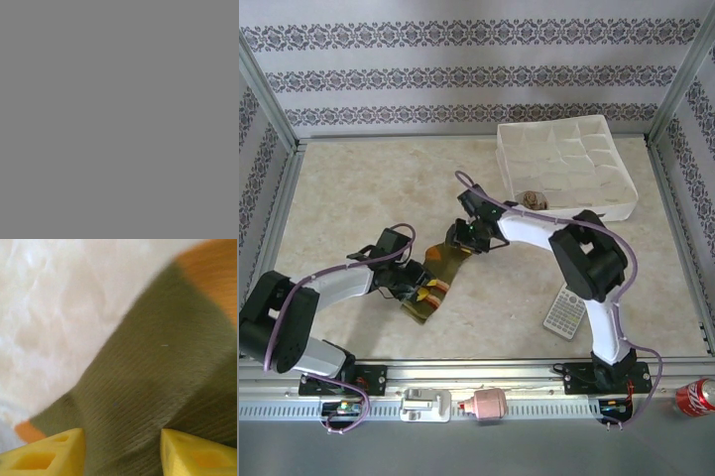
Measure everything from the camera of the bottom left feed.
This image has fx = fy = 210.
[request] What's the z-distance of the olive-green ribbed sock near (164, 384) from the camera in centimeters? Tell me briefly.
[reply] Looks like 8.9 cm.
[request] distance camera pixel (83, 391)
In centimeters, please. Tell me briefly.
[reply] 11.8 cm or so.
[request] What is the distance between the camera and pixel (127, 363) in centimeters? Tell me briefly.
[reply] 9.7 cm.
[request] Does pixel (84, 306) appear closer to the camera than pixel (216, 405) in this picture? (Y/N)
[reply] N.
